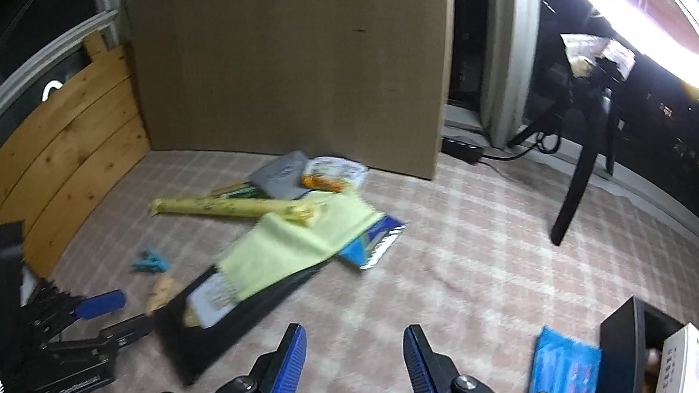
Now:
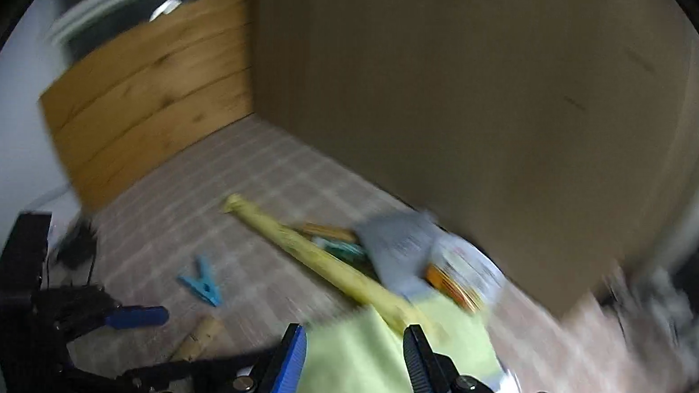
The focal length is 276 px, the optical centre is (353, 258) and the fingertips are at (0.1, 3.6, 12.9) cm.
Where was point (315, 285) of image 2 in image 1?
[229, 224]
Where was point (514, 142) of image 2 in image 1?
[333, 75]
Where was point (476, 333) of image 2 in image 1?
[352, 200]
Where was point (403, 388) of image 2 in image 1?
[309, 250]
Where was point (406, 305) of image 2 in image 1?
[294, 202]
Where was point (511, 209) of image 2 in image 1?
[349, 118]
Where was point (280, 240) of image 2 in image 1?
[197, 208]
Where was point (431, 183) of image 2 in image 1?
[292, 130]
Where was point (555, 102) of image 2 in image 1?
[349, 36]
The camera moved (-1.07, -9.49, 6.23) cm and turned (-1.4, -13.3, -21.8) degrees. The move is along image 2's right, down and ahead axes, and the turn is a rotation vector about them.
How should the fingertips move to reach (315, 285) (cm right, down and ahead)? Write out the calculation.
Same point in image 1: (229, 224)
Lens distortion: too large to triangulate
Depth ≈ 21.5 cm
Right of the camera = (x - centre x) · depth / focal length = (315 - 353) · 21.5 / 276 = -3.0 cm
Down from the camera = (y - centre y) · depth / focal length = (285 - 258) · 21.5 / 276 = 2.1 cm
From the fingertips = (right, down, depth) - fingertips = (-3.0, 2.1, 21.5) - (0.1, 3.6, 12.9) = (-3.1, -1.5, 8.6) cm
Between the fingers? no
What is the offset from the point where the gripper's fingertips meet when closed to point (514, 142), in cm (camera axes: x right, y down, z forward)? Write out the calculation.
Same point in image 1: (333, 75)
Lens distortion: too large to triangulate
Depth ≈ 15.6 cm
Right of the camera ≈ 11.2 cm
Down from the camera ≈ -8.1 cm
From the fingertips = (right, down, depth) - fingertips = (11.2, -8.1, 15.6) - (0.1, 3.6, 12.9) = (11.1, -11.7, 2.7) cm
Between the fingers? no
